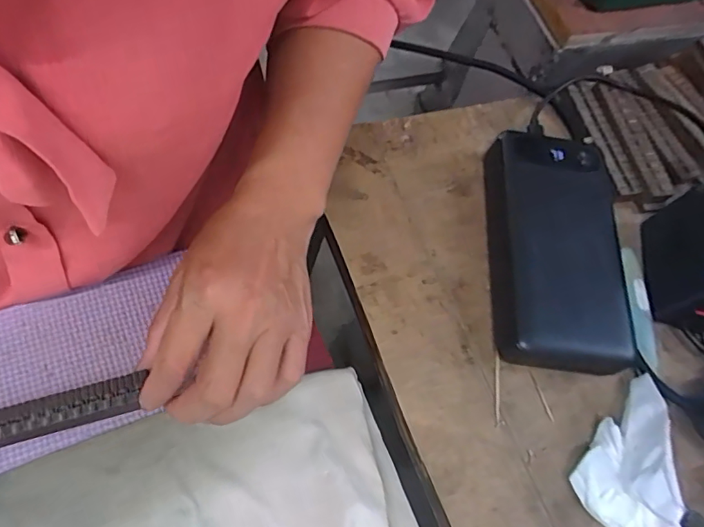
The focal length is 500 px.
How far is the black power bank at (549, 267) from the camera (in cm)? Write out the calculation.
Opposite edges: (546, 135), (565, 371)
True span ≈ 14.6 cm
Apparent span = √((565 - 546)² + (371 - 135)²) = 237 px
Distance = focal length · true span / apparent span = 500 · 14.6 / 237 = 30.8 cm
